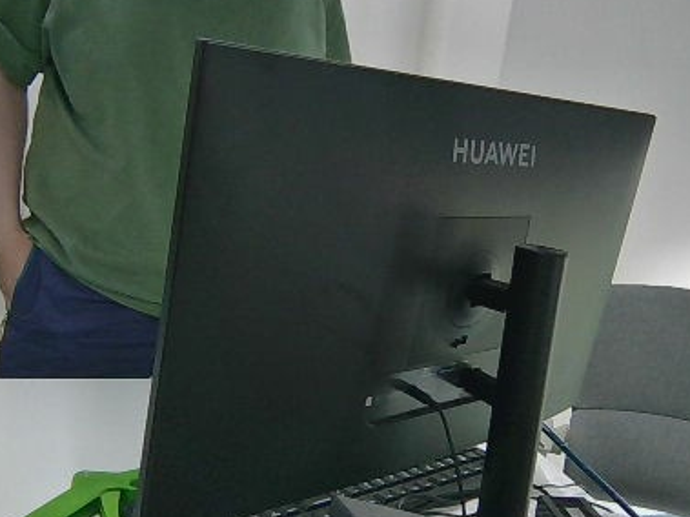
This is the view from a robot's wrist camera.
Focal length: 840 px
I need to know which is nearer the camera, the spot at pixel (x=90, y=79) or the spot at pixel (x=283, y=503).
It looks like the spot at pixel (x=283, y=503) is nearer.
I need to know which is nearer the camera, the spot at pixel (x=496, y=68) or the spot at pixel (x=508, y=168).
It looks like the spot at pixel (x=508, y=168) is nearer.
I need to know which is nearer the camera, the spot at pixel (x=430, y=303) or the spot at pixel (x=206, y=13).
It looks like the spot at pixel (x=430, y=303) is nearer.
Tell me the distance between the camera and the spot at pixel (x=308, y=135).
Roughly 52.8 cm.
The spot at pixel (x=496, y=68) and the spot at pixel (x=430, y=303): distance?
About 129.9 cm.
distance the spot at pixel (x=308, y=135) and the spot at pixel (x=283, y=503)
It comes to 27.0 cm.
